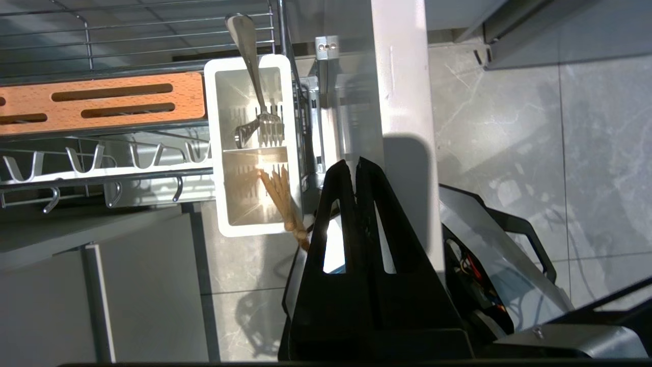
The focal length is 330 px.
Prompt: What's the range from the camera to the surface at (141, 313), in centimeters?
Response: The camera sees the surface at (141, 313) at a depth of 55.5 cm.

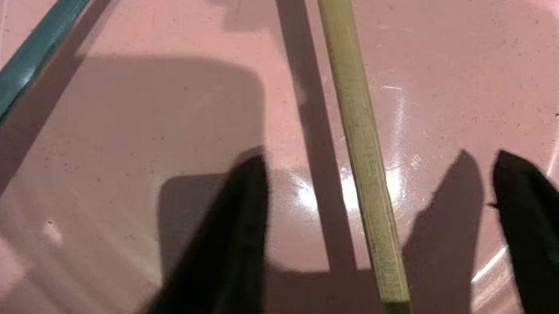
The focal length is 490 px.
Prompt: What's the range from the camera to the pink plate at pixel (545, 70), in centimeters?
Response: The camera sees the pink plate at pixel (545, 70) at a depth of 13.9 cm.

